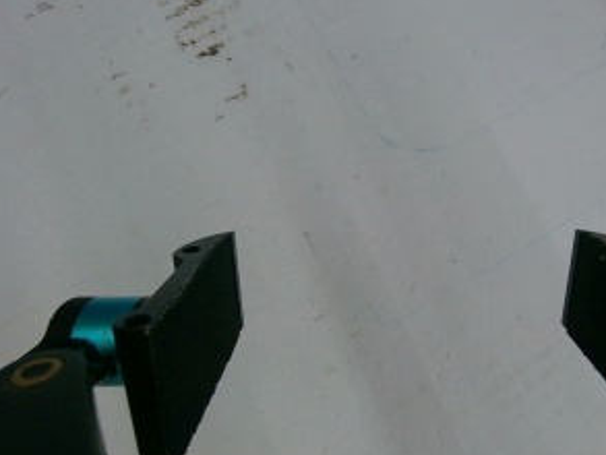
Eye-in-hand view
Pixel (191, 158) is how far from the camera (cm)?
Approx. 25.9 cm
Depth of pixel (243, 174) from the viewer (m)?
Approx. 0.255 m
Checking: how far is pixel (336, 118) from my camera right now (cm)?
Approx. 26.0 cm
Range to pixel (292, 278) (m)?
Approx. 0.240 m
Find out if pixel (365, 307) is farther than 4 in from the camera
Yes
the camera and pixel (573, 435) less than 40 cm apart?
Yes
